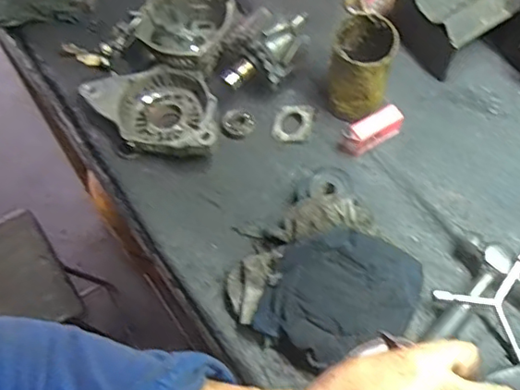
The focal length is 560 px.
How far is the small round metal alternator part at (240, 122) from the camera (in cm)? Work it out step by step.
Opposite edges: (220, 124), (255, 124)
Physical span ≈ 4.4 cm
Span in the image = 255 − 220 = 35 px
Depth = focal length × physical span ÷ span in the image = 560 × 4.4 ÷ 35 = 70.4 cm
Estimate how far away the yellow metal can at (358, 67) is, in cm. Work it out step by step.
Opposite edges: (375, 13), (346, 121)
Physical span ≈ 13.6 cm
Span in the image = √((375 − 346)² + (121 − 13)²) = 112 px
Depth = focal length × physical span ÷ span in the image = 560 × 13.6 ÷ 112 = 68.0 cm
